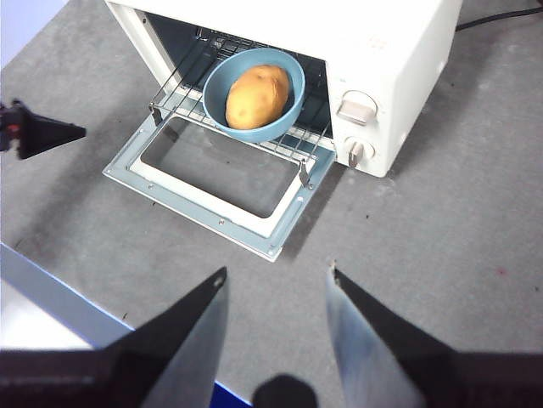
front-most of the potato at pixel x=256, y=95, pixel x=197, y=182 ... potato at pixel x=256, y=95
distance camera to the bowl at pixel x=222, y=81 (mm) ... 442
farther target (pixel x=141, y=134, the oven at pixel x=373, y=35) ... pixel x=141, y=134
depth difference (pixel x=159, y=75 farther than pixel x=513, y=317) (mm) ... 157
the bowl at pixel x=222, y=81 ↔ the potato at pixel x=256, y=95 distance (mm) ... 67
